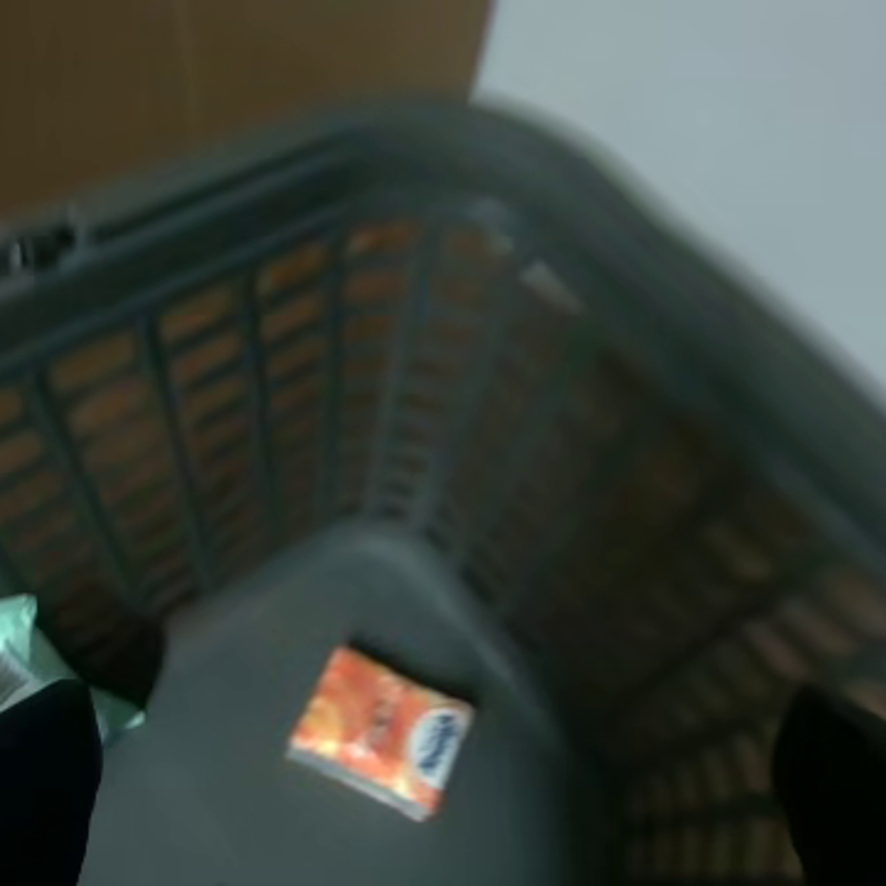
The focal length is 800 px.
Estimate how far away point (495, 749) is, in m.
0.39
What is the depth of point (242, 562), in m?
0.40
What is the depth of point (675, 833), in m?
0.34
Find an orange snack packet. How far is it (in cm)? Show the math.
Position in the image: (382, 729)
Endpoints: (310, 698), (452, 766)
Size in pixels = √((452 - 310)² + (766 - 698)²) = 157 px
True size ≈ 7.6 cm
Depth = focal length × true size / size in pixels = 800 × 7.6 / 157 = 38.7 cm
